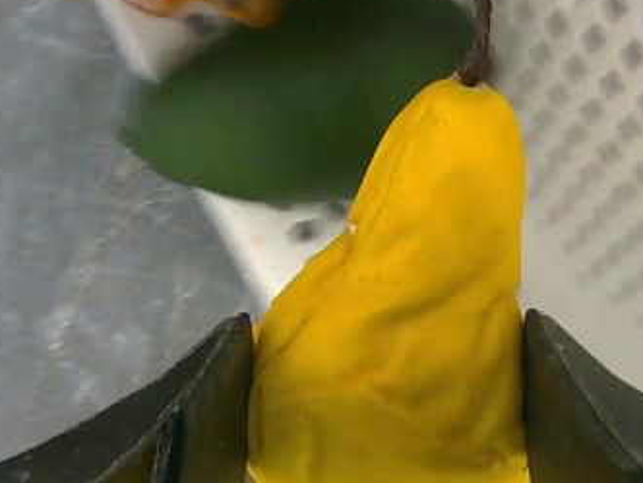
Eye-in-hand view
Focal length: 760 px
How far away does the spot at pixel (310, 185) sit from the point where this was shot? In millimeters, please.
220 mm from the camera.

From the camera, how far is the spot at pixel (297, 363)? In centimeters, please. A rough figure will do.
Close to 13 cm.

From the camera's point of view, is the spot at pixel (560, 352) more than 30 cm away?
no

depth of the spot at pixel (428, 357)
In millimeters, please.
Around 128 mm.

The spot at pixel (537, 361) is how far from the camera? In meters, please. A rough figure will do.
0.13 m or so.

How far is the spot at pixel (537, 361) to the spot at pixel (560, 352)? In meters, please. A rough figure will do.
0.01 m or so.

